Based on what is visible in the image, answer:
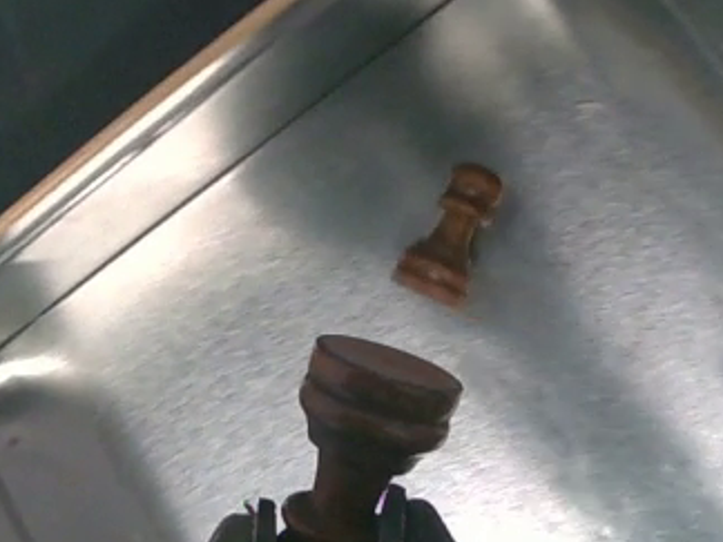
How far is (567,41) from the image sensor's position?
172 millimetres

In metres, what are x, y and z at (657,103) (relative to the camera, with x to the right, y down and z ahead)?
(0.056, -0.032, 0.168)

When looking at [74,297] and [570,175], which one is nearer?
[570,175]

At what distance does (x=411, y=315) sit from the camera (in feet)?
0.59

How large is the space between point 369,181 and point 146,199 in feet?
0.15

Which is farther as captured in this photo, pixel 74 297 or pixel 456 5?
pixel 74 297

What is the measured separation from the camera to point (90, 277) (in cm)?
19.8

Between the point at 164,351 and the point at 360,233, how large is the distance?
0.172 ft

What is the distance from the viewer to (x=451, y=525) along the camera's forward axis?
0.587ft

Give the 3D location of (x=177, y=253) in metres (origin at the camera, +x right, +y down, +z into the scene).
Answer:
(-0.042, -0.004, 0.195)

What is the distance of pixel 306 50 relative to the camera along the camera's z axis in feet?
0.51

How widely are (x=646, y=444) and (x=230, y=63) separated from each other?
4.10 inches

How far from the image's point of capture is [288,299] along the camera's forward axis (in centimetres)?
18.8

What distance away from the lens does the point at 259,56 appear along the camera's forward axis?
147 millimetres

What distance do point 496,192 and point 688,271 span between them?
3.8cm

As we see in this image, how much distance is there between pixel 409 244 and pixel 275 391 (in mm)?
43

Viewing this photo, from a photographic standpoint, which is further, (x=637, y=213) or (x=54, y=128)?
(x=54, y=128)

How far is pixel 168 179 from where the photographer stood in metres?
0.17

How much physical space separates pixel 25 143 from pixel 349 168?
8.3 centimetres

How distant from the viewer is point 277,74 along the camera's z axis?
0.16m

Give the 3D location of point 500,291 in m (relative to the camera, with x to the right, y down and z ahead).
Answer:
(0.027, 0.004, 0.176)
